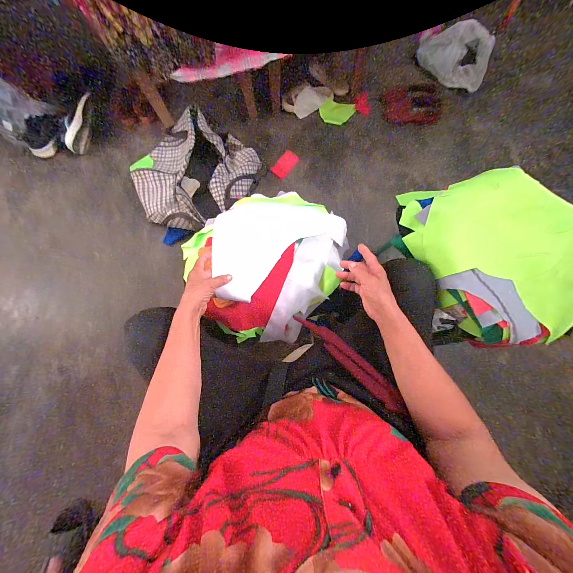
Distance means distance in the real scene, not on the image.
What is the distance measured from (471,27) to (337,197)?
3.016 feet

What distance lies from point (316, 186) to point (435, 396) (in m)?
0.927

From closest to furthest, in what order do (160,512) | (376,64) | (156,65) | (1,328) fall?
(160,512), (156,65), (1,328), (376,64)

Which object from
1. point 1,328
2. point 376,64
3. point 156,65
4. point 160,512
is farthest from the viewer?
point 376,64

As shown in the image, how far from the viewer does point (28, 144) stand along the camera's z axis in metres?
1.024

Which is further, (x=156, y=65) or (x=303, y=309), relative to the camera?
(x=156, y=65)

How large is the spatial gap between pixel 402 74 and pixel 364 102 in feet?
0.592

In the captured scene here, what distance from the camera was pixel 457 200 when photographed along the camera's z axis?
49.1 centimetres

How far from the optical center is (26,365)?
0.903m

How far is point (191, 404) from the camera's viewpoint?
15.24 inches

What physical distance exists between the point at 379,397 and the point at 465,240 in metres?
0.348

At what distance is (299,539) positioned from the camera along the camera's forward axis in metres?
0.178

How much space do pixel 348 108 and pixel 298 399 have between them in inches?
48.91

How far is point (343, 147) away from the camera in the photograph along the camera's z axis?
1.075 meters

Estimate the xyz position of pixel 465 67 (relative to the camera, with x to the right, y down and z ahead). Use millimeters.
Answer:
(825, -1009, 1120)

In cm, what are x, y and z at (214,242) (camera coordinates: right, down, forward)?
(-17.6, -10.6, 59.2)

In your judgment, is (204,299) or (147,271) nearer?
(204,299)

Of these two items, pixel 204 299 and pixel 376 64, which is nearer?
pixel 204 299

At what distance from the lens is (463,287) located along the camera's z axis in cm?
45.0

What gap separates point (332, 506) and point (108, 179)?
145.2 cm

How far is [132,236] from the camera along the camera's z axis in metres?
1.013

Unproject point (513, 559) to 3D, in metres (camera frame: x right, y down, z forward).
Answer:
(0.158, 0.190, 0.169)

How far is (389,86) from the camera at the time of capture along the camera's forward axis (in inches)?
41.74
